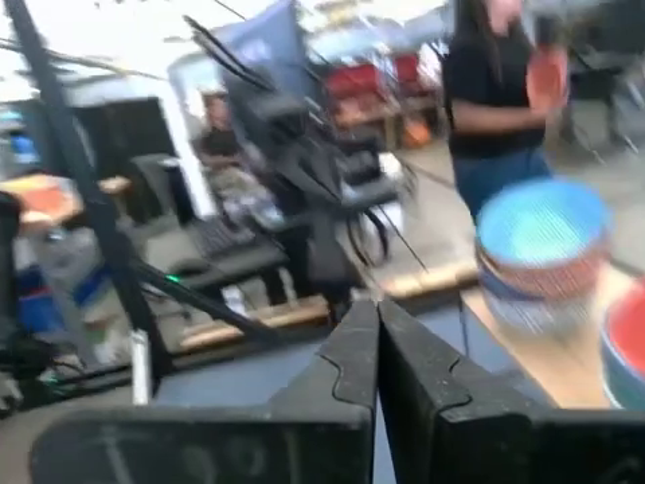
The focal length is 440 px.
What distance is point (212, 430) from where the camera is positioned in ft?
0.110

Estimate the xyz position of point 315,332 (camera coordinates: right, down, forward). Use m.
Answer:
(-0.014, 0.183, 0.871)

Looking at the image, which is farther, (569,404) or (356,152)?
(356,152)

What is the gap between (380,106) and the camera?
4755 mm

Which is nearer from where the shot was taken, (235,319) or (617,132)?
(235,319)

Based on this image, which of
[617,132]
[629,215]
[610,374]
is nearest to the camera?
[610,374]

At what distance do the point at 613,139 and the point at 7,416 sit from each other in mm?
5123

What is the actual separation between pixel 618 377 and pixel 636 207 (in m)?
3.109

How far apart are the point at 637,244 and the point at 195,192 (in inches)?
93.39

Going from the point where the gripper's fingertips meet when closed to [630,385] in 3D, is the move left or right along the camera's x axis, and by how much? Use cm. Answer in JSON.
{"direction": "right", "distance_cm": 17.9}

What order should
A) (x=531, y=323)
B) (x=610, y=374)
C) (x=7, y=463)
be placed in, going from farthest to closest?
(x=7, y=463) → (x=531, y=323) → (x=610, y=374)

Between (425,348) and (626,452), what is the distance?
4.3cm

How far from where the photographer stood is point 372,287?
0.892 m

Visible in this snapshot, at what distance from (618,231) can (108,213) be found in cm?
277.8

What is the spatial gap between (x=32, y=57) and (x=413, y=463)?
0.769 metres

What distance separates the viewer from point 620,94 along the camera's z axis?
3.845m

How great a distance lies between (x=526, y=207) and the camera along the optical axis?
466mm

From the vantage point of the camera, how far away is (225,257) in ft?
4.273

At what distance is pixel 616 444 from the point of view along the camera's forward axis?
3.3 centimetres

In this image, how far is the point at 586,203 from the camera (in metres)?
0.435

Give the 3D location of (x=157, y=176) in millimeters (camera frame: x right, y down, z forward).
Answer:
(-809, -321, 2144)

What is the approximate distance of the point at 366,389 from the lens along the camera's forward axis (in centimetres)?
6.3

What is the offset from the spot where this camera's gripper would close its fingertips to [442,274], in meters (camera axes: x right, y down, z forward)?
(0.258, 0.055, 0.858)

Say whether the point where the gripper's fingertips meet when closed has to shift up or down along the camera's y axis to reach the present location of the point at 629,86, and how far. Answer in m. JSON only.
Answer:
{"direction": "up", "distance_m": 1.419}

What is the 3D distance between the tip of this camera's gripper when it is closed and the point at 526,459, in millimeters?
72

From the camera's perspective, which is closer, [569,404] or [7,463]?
[569,404]

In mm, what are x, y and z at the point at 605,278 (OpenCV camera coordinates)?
(350, 46, 520)
